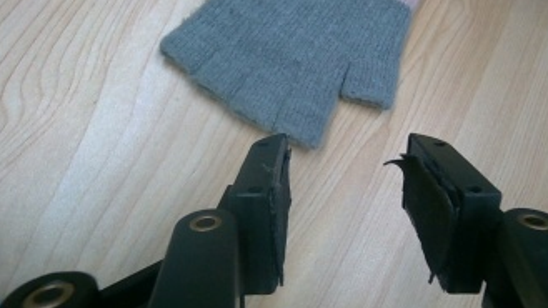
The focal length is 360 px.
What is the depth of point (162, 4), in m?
0.19
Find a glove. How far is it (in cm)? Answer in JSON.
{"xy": [290, 42], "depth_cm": 19.2}
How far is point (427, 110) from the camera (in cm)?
20.7
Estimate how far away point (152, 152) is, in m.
0.17
